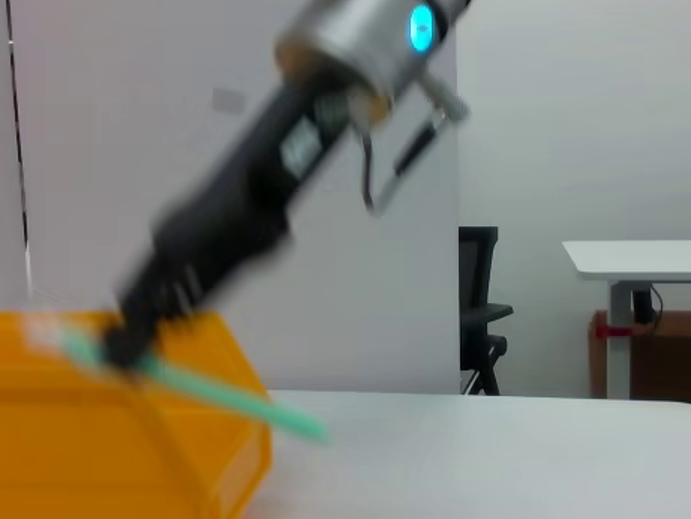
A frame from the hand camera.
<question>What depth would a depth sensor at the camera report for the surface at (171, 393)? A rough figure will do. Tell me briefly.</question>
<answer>Its depth is about 57 cm.</answer>
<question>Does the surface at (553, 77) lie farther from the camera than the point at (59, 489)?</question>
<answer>Yes</answer>
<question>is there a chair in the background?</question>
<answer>Yes, a black one.</answer>
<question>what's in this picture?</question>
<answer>A blurry robot arm holds a light green stick-like object by an orange bin on a white table.</answer>
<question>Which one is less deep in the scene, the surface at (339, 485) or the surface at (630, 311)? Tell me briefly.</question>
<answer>Closer: the surface at (339, 485)</answer>
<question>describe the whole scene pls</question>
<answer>A silver and black robot arm reaches down from the top, gripping a long mint-green object near an orange bin at the lower left. The bin sits on a white surface with a light grey panel behind it. In the background there's a black chair and a white table against a pale wall.</answer>
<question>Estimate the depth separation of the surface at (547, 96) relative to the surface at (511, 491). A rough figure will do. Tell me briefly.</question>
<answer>It's 196 cm farther away.</answer>
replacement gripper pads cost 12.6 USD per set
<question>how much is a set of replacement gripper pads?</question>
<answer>A set costs 12.6 USD.</answer>
